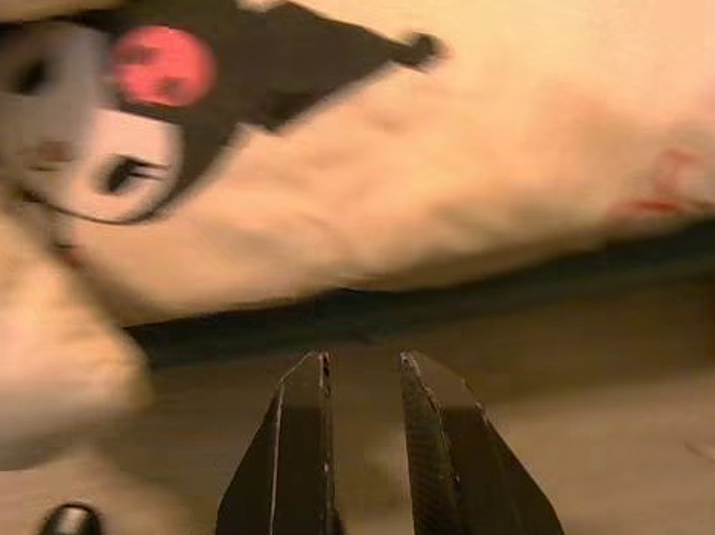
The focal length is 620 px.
- Is it the case that the surface at <294, 514> is closer to the camera than the surface at <368, 169>? Answer in JSON.
- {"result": true}
- camera to the surface at <2, 82> distance pls
In centimetres, please. Answer in JSON.
- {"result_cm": 29}
- distance camera the surface at <484, 3>
In centimetres, please. Answer in JSON.
- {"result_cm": 31}
- What's the z-distance of the surface at <257, 90> from the camera? In centimetres, please. Answer in JSON.
- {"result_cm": 29}
